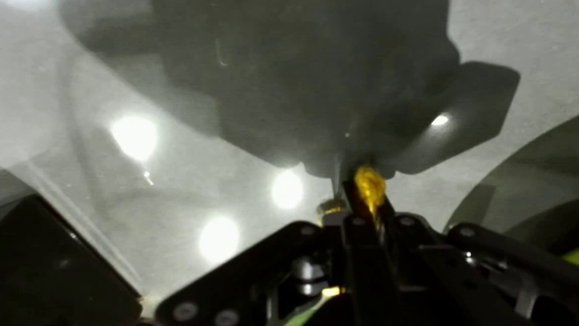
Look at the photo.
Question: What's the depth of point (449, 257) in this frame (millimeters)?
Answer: 99

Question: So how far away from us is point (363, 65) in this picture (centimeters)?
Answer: 14.2

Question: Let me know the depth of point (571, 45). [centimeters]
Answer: 13.3

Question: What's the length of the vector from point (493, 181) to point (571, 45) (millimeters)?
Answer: 62

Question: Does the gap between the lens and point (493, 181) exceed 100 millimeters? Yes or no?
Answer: yes

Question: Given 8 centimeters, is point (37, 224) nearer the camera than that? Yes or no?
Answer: no

